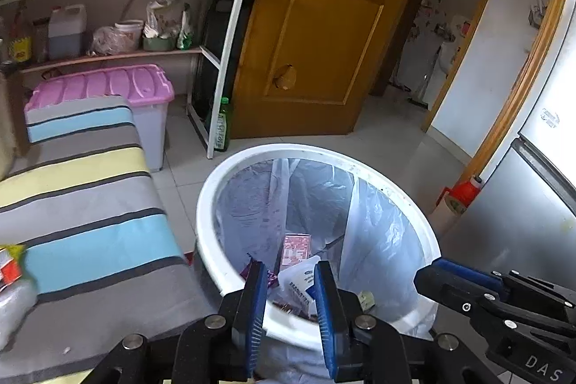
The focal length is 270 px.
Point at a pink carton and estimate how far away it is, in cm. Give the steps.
Position in the image: (296, 249)
Edge pixels: (282, 251), (310, 255)
Size in pixels = √((310 - 282)² + (255 - 251)²) = 28 px
True size ≈ 3.7 cm
Distance from the camera = focal length · true size / size in pixels = 270 · 3.7 / 28 = 35.7 cm
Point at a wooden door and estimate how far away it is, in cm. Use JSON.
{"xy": [318, 19], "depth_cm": 101.2}
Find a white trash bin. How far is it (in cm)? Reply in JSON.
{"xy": [425, 238], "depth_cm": 27.0}
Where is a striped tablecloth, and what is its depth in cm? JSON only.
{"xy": [87, 206], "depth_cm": 18.2}
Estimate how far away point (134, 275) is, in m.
0.158
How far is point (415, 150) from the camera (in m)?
1.903
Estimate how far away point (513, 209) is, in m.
0.511
